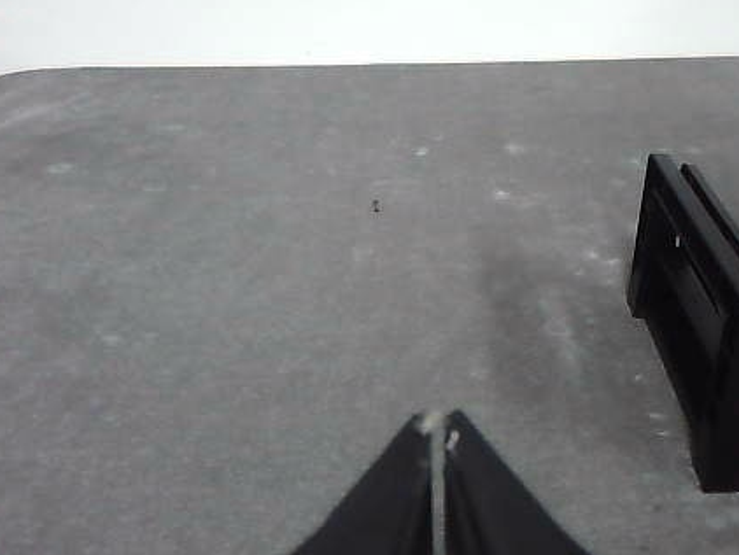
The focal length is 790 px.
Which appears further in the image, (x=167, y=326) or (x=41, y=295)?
(x=41, y=295)

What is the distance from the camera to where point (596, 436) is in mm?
302

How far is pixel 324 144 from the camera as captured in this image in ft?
1.847

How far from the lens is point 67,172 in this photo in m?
0.541

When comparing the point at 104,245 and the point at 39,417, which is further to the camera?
the point at 104,245

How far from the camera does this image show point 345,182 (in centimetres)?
50.7

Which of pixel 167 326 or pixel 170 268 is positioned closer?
pixel 167 326

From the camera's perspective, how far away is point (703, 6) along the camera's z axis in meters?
0.677

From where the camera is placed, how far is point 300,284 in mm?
406

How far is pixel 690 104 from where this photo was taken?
0.601 m

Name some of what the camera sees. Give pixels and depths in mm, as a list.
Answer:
- grey table (218, 319): 384 mm

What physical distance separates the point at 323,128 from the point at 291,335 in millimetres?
260

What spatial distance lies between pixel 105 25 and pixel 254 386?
492 mm

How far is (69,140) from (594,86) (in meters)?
0.410

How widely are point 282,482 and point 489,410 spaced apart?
8.5 centimetres

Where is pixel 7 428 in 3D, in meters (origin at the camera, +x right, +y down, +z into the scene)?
(-0.140, 0.059, 0.329)

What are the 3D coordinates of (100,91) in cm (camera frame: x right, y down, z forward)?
(-22.3, -15.6, 68.4)

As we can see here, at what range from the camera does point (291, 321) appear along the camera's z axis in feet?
1.243
